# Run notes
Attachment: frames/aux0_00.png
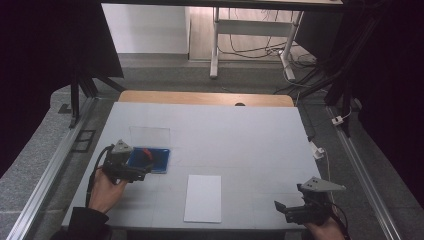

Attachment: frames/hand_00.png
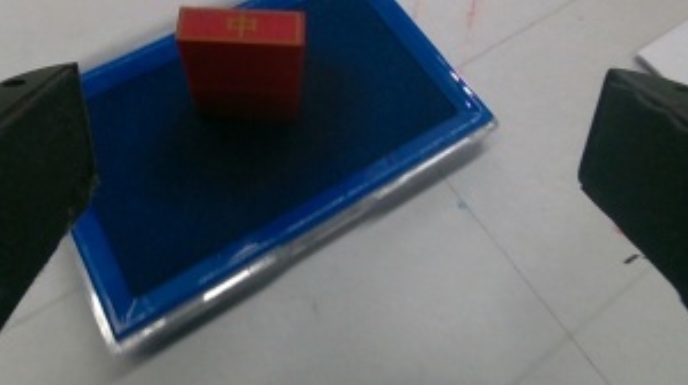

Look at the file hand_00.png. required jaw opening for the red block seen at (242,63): 33 millimetres.
